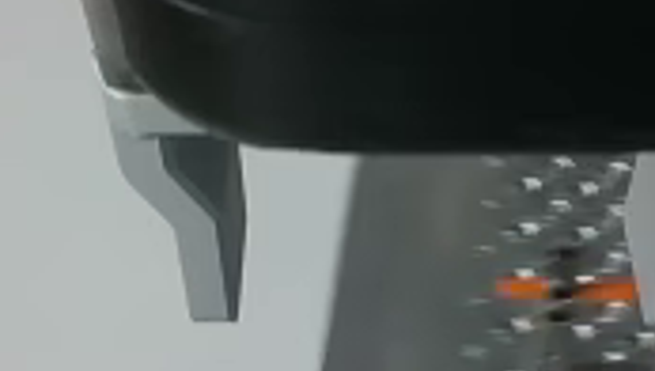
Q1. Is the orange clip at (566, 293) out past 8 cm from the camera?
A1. Yep.

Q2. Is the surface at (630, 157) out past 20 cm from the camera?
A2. Yep.

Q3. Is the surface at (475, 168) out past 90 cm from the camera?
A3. Nope.

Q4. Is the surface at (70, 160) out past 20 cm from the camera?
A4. Yep.

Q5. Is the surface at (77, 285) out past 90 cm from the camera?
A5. Nope.

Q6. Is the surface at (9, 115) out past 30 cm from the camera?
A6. Yep.

